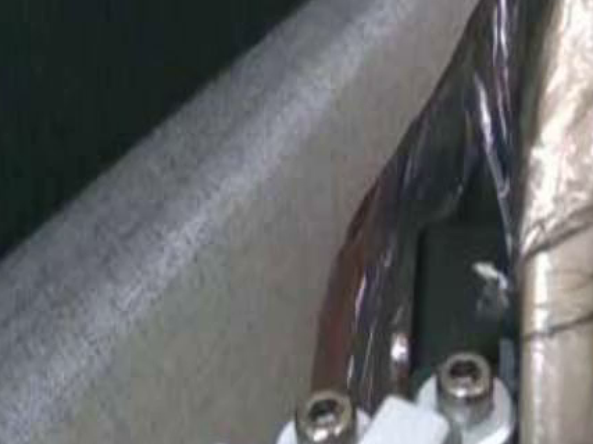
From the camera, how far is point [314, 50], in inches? It's 11.7 inches away.
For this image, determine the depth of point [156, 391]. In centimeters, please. I'd say 28.4 centimeters.
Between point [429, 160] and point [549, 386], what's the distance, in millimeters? Approximately 57 millimeters.
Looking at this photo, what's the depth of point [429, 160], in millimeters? The camera is 139 millimeters from point [429, 160].
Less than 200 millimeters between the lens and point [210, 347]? no
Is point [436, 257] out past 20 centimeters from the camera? no
